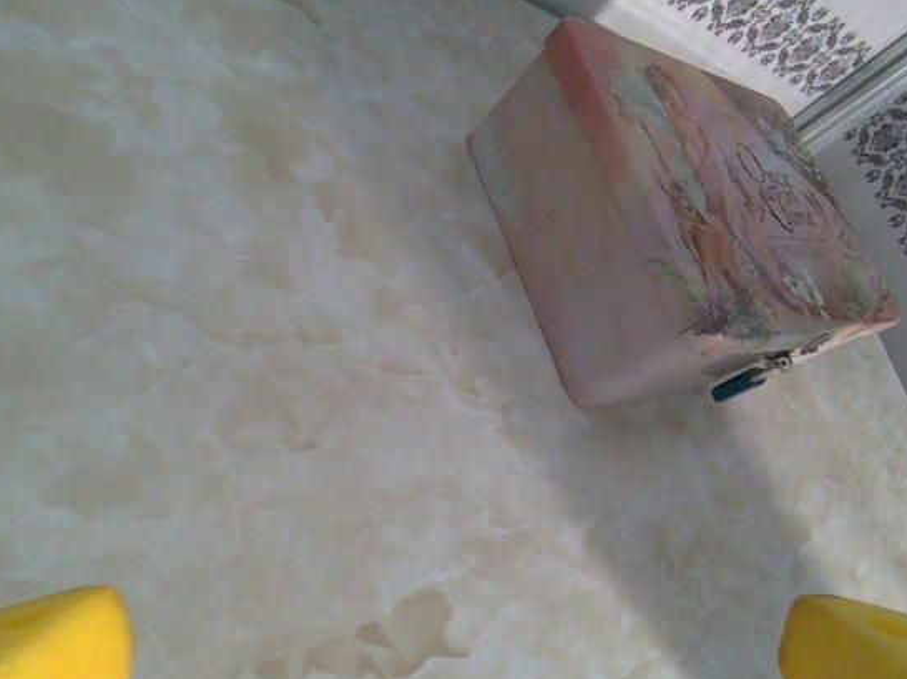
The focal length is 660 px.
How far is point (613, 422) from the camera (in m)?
0.346
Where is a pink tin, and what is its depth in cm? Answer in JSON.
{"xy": [688, 256], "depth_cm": 28.2}
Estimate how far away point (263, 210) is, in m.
0.270
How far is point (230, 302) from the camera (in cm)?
24.4
